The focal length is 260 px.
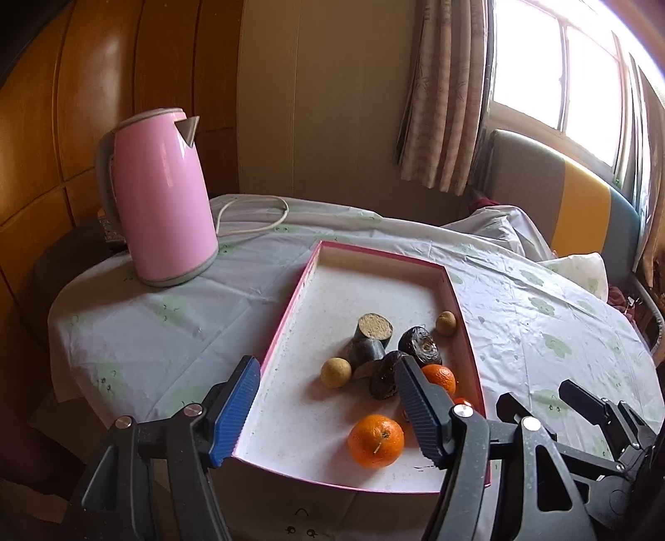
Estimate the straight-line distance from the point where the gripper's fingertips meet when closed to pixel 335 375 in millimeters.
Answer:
80

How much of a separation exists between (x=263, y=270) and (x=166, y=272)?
0.141 m

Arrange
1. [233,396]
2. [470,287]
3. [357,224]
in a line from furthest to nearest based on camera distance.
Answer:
[357,224], [470,287], [233,396]

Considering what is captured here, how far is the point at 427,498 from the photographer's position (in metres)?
0.135

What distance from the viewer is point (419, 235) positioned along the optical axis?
468mm

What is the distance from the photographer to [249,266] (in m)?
0.359

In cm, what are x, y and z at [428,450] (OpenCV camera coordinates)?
(3.4, 5.4, 6.9)

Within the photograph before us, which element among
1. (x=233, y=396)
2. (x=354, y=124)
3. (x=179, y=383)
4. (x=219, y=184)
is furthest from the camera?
(x=219, y=184)

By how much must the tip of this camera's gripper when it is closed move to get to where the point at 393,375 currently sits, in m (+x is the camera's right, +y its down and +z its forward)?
(0.053, 0.033, 0.059)

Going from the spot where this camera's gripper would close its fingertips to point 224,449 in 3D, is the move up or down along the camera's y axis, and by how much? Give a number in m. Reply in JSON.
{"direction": "down", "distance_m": 0.018}

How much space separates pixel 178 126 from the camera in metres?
0.228

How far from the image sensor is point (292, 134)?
1289mm

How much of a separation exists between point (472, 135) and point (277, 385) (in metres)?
1.165

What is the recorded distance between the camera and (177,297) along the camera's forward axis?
0.298 meters

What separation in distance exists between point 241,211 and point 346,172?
3.187 ft

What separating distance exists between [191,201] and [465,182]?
3.556ft

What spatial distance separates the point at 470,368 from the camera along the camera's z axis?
21.4 cm

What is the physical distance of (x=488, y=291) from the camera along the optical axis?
36.0 cm

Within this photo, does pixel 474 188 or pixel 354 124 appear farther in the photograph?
pixel 354 124

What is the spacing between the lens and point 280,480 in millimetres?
150

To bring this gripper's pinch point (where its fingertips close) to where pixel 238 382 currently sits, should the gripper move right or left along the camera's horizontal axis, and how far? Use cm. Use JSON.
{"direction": "left", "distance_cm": 3.5}

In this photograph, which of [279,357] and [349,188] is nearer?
[279,357]

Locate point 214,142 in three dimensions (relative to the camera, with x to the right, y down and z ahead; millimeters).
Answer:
(-674, -879, 1236)

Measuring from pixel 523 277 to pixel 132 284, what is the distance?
70.1 cm

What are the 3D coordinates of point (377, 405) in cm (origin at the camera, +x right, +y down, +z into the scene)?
(4.3, 10.0, 20.3)

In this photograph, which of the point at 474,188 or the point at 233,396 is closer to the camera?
the point at 233,396

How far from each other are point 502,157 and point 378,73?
0.728m
